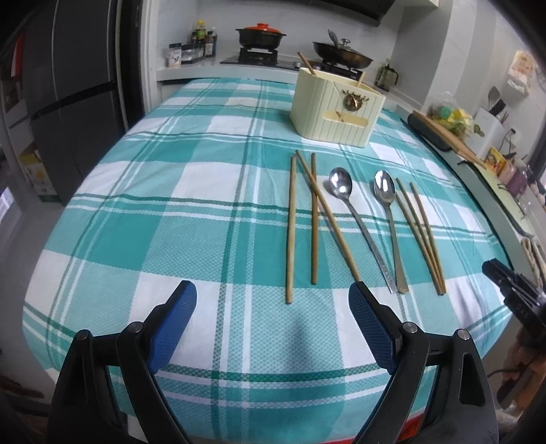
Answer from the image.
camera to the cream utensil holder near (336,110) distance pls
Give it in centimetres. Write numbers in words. thirty-three centimetres
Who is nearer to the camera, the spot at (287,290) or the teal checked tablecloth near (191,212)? the spot at (287,290)
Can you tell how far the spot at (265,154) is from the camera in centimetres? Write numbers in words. thirty-one centimetres
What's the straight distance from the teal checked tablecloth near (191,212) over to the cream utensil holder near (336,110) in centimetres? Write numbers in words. thirty centimetres
